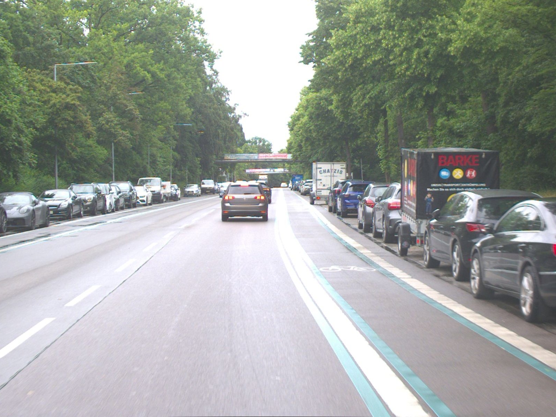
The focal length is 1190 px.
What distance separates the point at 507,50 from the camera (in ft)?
143

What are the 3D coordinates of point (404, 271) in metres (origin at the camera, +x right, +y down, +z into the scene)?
(2.17, 1.07, 20.51)

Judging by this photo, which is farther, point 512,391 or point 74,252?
point 74,252

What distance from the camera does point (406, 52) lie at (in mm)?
45785

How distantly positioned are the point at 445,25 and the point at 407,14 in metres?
1.58

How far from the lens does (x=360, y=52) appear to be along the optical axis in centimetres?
4681

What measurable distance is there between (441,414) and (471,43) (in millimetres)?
37064

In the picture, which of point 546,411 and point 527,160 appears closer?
point 546,411

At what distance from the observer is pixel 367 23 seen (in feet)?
156

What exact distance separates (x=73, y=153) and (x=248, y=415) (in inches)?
2372

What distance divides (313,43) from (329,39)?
2.54 ft

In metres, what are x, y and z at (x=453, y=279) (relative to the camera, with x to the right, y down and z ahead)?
(2.82, 1.13, 19.19)

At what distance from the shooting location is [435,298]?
16.0 metres

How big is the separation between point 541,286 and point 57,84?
53.6 m

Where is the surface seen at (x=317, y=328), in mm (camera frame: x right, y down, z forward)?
(415, 1264, 12601)

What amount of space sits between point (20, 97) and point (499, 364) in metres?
39.3

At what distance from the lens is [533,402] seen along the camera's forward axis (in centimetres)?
845

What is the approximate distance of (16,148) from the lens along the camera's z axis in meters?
56.2

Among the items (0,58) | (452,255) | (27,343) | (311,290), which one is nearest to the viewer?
(27,343)

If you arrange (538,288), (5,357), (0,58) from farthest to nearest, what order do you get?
(0,58), (538,288), (5,357)

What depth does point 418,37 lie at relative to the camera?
45659mm

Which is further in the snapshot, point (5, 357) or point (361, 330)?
point (361, 330)

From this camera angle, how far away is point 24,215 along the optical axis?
39552 mm
